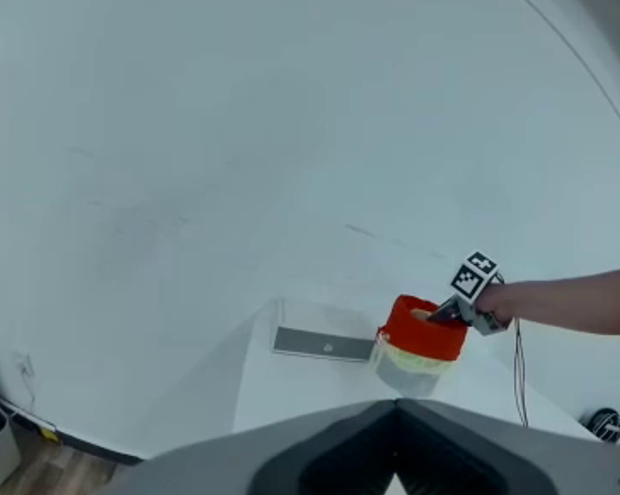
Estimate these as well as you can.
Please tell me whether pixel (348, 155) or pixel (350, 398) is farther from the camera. pixel (348, 155)
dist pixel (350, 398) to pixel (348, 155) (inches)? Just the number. 21.8
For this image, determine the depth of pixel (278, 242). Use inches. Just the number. 25.7
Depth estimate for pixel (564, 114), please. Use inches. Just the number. 24.2
